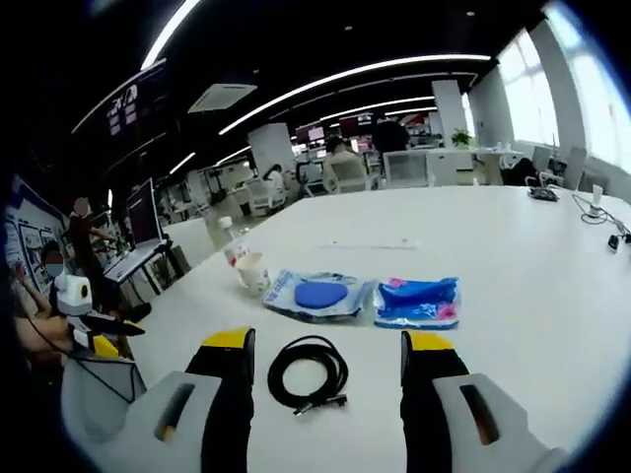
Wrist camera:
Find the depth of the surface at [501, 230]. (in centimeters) ~41.1 centimeters
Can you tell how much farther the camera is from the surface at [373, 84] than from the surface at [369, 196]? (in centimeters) ~300.1 centimeters
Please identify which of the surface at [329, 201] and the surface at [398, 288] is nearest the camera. the surface at [398, 288]
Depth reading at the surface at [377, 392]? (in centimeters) ~19.3 centimeters
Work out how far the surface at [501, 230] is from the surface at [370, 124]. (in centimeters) ~316.0 centimeters
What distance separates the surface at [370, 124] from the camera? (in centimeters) ~295.5 centimeters
